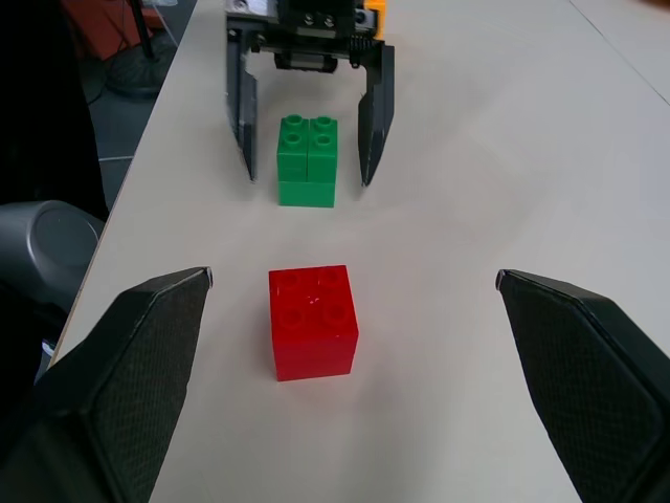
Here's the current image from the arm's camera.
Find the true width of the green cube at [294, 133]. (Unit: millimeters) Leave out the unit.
14

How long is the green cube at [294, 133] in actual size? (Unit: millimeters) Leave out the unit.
35

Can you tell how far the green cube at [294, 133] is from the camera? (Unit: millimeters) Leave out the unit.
203

